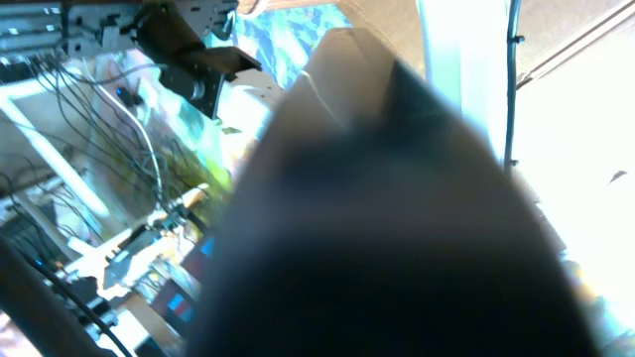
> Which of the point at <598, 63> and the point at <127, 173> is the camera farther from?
The point at <127, 173>.
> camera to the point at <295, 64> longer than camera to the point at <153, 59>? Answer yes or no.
Yes.
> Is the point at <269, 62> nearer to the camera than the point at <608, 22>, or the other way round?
The point at <608, 22>.
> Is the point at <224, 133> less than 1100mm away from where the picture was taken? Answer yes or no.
No.
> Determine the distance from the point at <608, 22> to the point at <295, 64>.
Approximately 732mm.
